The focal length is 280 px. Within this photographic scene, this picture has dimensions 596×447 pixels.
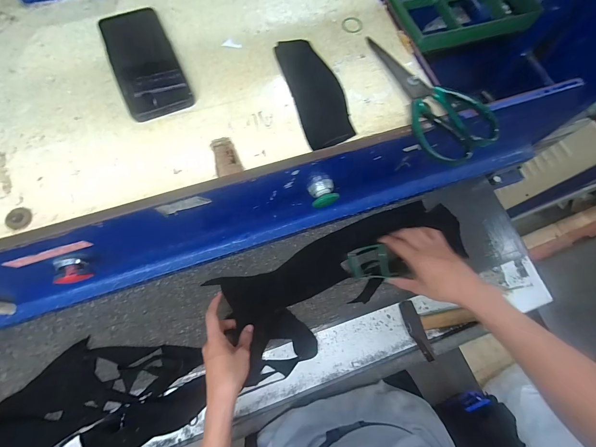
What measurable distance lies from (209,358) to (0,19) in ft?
1.79

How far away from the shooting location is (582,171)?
3.550 ft

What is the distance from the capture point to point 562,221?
1767 millimetres

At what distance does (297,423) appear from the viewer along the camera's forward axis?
43.7cm

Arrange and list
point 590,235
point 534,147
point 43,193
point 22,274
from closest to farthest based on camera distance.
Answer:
point 43,193, point 22,274, point 534,147, point 590,235

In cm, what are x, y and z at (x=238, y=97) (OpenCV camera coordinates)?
(-7.5, -15.8, 35.2)

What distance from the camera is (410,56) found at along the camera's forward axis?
386mm

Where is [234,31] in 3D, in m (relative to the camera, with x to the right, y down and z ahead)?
(-0.086, -0.260, 0.383)

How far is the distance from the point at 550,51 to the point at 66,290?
90.2cm

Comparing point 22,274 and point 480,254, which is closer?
point 22,274

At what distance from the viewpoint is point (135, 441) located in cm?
47.3

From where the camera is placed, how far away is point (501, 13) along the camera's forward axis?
42.1 centimetres

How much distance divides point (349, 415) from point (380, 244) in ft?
0.87

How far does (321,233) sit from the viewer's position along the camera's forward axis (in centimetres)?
60.7

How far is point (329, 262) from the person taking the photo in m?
0.59

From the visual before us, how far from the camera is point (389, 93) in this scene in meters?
0.37

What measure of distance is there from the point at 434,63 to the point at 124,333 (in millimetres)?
909

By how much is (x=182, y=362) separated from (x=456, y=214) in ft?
2.11

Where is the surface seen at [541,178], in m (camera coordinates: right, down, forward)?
(1.056, -0.197, 1.219)

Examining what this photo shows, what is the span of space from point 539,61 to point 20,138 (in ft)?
2.65

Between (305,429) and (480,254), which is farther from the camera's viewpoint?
(480,254)

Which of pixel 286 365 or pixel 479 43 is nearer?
pixel 286 365

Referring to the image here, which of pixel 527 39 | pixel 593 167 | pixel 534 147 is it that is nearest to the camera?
pixel 527 39
